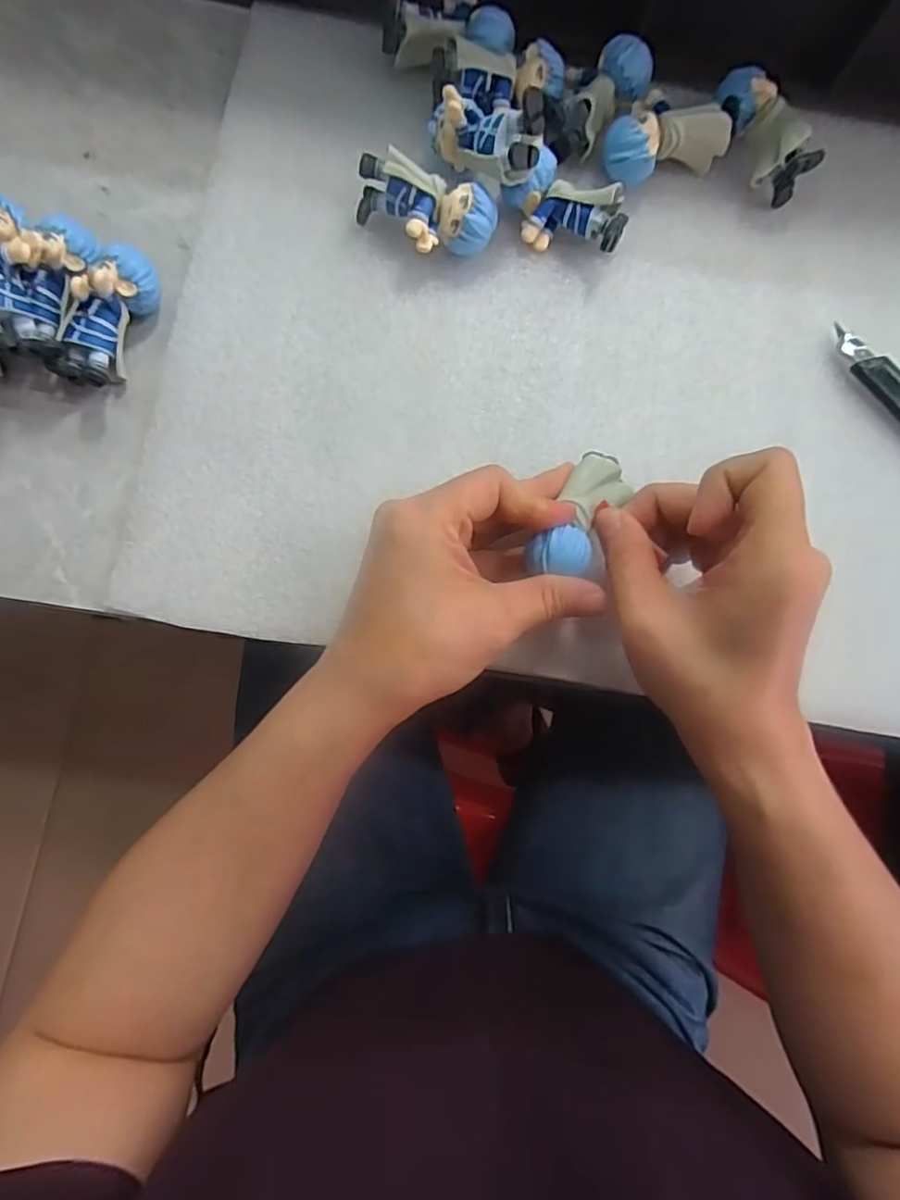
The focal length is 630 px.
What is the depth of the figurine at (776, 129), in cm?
30.7
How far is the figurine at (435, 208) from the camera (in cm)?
29.0
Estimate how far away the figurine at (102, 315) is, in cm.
27.1
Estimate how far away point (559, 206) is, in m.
0.282
